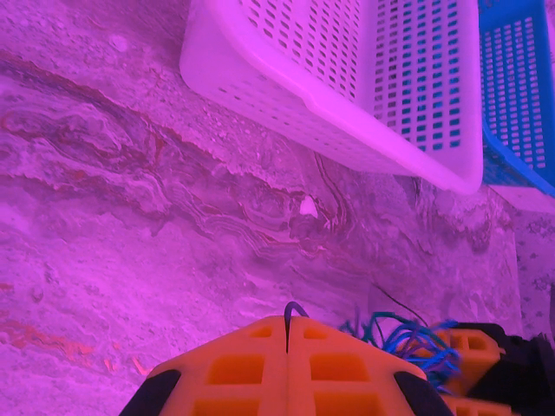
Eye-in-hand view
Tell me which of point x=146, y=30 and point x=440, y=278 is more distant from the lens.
Point x=440, y=278.
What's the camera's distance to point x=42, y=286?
6.4 inches.
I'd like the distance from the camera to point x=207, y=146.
9.1 inches.
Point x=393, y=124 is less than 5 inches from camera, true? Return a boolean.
False
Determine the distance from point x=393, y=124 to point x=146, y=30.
8.8 inches.
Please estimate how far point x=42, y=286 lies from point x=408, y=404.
6.9 inches.
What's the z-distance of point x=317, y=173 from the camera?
11.9 inches.
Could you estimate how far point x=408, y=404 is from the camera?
2.1 inches.
